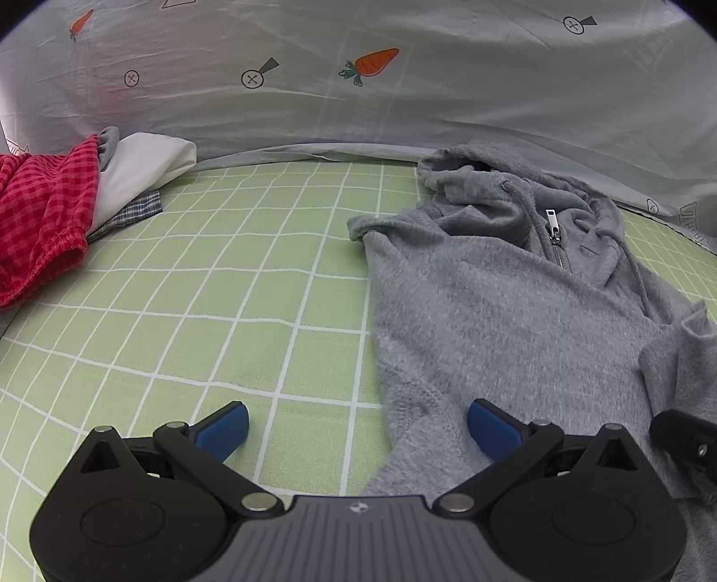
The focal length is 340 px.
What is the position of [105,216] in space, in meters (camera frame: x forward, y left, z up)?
(0.262, 0.264, 0.115)

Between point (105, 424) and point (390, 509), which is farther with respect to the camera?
point (105, 424)

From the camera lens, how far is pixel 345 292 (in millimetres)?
209

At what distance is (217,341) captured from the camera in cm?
18.0

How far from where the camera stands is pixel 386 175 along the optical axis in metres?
0.342

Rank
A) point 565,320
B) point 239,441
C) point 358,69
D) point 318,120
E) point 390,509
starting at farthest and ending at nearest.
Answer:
point 318,120
point 358,69
point 565,320
point 239,441
point 390,509

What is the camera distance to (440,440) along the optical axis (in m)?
0.121

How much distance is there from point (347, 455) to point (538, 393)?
0.304 feet

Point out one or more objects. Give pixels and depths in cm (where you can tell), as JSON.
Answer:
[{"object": "red checked garment", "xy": [40, 224]}, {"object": "green checked sheet", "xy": [202, 286], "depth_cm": 21.3}, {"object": "white cloth", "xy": [143, 169], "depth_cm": 29.0}, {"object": "grey hoodie", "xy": [501, 314], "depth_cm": 17.4}, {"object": "carrot-print backdrop", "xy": [358, 90], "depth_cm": 32.1}]

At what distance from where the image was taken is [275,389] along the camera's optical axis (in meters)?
0.161

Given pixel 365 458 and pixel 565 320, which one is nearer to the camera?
pixel 365 458

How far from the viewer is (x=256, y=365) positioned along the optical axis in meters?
0.170

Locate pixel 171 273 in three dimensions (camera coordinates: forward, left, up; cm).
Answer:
(22.5, 14.2, 4.0)

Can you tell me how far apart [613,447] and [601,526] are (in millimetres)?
41

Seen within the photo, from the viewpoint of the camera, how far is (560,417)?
13.2 cm

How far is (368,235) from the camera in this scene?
21.4cm

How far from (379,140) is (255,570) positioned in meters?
0.429

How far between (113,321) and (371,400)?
18.6cm
